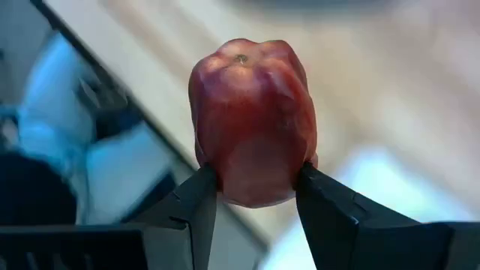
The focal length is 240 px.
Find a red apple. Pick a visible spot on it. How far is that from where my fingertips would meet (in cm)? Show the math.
Where the fingertips would meet: at (263, 176), depth ≈ 10.9 cm
Red apple: at (252, 104), depth ≈ 8.8 cm
Forward = object depth − fingertip depth = 8.8 − 10.9 = -2.1 cm
Right of the fingertips ≈ -0.6 cm
Down from the fingertips ≈ -2.9 cm
Distance = √(forward² + right² + down²) = √((-2.1)² + (-0.6)² + (-2.9)²) = 3.6 cm
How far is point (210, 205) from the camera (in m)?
0.08
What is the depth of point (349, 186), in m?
0.27
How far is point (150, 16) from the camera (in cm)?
30.5
